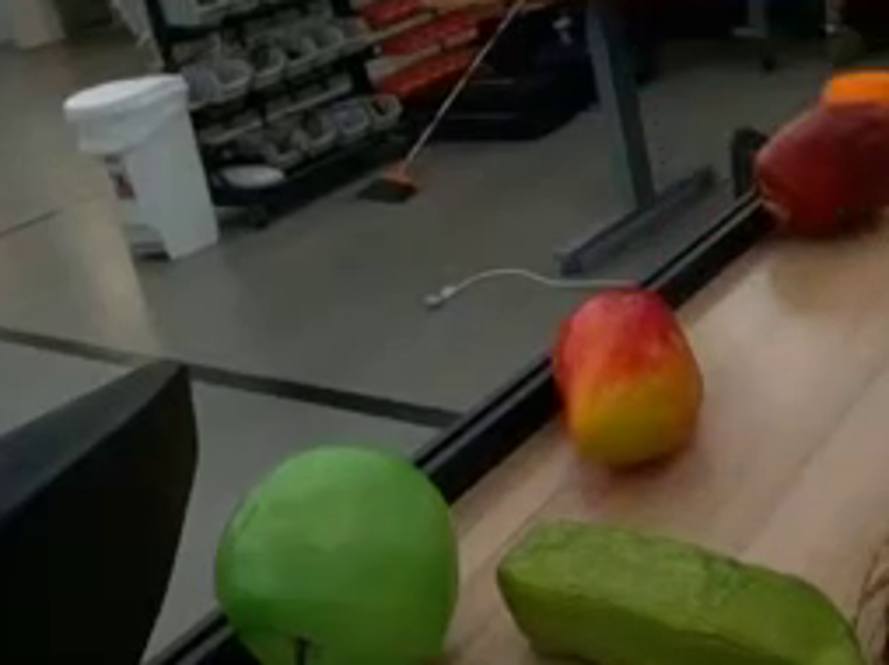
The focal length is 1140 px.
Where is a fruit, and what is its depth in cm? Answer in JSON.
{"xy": [337, 551], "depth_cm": 36.4}
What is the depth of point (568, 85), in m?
4.462
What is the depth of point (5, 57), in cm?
594.0
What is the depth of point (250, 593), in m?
0.368
